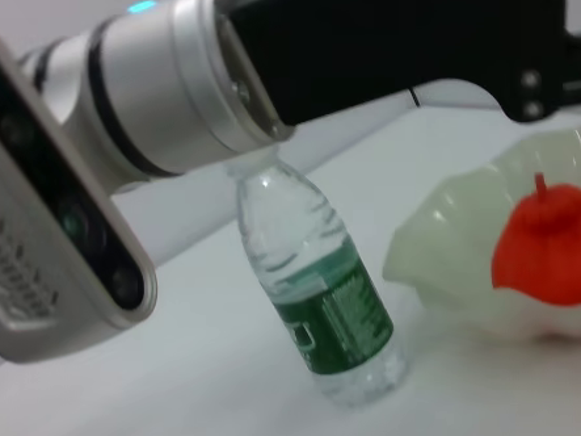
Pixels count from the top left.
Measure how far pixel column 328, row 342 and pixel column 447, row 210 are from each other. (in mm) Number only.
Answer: 156
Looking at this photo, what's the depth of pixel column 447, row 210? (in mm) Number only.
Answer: 558
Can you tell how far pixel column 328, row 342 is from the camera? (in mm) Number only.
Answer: 457
